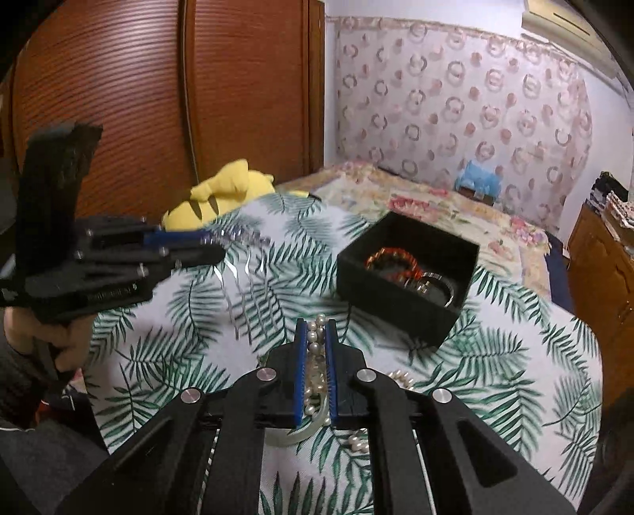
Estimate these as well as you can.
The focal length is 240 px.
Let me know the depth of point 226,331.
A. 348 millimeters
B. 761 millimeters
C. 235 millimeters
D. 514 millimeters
C.

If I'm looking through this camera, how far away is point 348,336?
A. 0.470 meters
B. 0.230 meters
B.

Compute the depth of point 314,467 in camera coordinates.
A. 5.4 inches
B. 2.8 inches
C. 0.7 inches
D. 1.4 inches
A.

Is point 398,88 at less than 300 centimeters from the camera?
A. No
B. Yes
B.

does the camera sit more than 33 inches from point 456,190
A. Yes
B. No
A.

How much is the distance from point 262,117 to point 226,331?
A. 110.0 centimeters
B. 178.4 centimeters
A.

